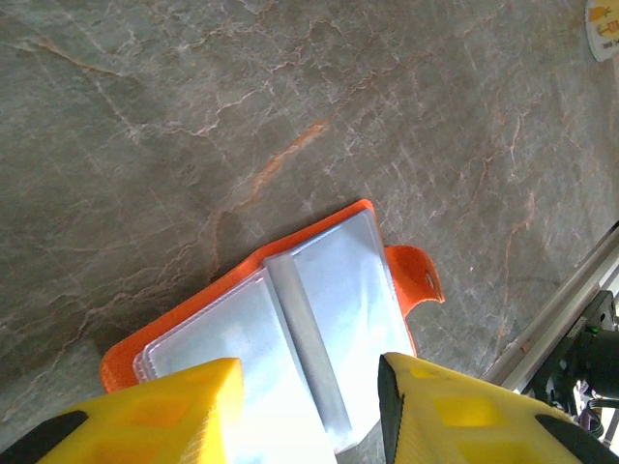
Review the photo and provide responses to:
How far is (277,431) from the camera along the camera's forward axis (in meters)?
0.14

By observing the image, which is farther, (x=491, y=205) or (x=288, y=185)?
(x=491, y=205)

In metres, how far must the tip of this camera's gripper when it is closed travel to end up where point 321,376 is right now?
0.07

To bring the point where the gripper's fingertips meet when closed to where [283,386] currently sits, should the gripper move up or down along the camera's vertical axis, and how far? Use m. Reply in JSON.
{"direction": "down", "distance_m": 0.024}

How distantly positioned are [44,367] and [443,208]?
0.22m

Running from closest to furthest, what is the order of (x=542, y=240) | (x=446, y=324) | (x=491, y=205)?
(x=446, y=324), (x=491, y=205), (x=542, y=240)

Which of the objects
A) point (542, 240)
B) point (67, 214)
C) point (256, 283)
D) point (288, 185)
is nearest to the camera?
point (67, 214)

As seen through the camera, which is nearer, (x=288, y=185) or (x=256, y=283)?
(x=256, y=283)

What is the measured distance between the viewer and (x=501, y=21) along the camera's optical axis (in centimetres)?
30.3

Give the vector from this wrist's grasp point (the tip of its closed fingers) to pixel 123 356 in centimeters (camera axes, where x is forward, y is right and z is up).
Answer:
(2.5, -5.8, -0.4)

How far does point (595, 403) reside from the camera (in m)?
0.35

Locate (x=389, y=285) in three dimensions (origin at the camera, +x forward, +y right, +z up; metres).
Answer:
(0.191, 0.042, -0.027)

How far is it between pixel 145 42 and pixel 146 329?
101mm

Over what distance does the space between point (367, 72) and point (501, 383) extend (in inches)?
9.43

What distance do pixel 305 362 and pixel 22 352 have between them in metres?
0.10

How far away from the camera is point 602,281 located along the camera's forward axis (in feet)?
1.41

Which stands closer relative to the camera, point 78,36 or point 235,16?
point 78,36

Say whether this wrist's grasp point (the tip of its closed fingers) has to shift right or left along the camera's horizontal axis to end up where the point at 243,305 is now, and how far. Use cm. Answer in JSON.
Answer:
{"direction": "left", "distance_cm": 2.4}

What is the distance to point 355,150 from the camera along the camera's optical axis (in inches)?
7.77

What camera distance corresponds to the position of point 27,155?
113mm

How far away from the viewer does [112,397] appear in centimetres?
7.0

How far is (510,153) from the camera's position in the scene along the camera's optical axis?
0.995 feet

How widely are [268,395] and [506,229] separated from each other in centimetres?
23.9

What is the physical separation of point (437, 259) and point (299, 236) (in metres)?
0.11

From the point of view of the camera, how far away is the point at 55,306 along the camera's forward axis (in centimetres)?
11.6

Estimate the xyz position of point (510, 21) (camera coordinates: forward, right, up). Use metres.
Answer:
(0.313, 0.171, 0.176)

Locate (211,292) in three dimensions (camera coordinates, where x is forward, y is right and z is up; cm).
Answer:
(13.5, -3.3, -2.1)
